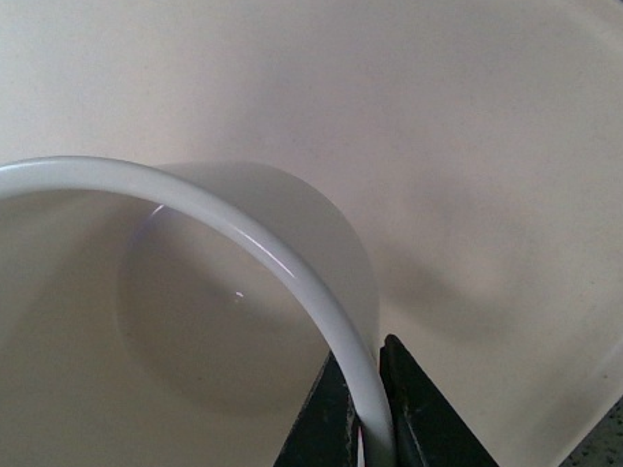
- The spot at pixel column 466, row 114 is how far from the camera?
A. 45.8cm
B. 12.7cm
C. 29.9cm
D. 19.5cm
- D.
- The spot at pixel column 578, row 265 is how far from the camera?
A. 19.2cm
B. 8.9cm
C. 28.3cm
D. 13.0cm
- A.
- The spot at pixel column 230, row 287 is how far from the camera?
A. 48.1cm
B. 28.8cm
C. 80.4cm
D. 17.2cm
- D.
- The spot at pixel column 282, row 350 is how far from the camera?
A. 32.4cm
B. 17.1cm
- B.
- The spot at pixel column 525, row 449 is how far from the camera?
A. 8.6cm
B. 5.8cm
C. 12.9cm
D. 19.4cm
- D.
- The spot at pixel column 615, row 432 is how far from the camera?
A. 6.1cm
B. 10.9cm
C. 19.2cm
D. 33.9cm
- C.
